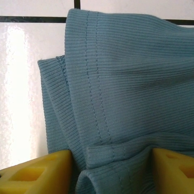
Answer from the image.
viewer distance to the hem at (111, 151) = 8.0 centimeters
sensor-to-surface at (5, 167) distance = 9.4 centimeters
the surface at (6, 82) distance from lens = 9.7 centimeters
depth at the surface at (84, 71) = 9.0 centimeters
